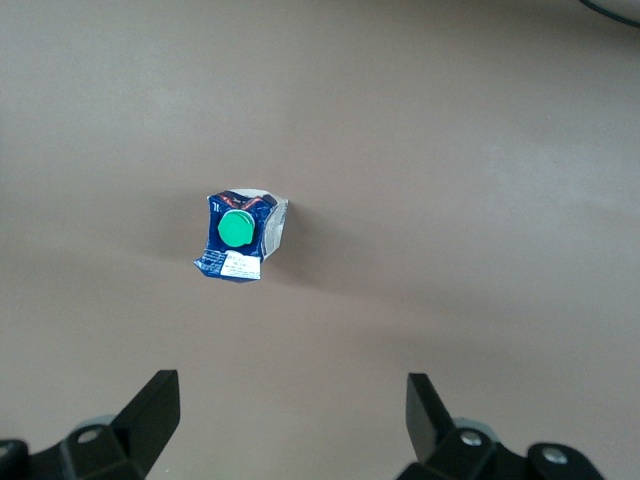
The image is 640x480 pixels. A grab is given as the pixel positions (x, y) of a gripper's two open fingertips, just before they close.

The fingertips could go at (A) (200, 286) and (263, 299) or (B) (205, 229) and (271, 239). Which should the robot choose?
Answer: B

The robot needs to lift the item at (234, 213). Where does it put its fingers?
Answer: [[202, 230], [274, 242]]

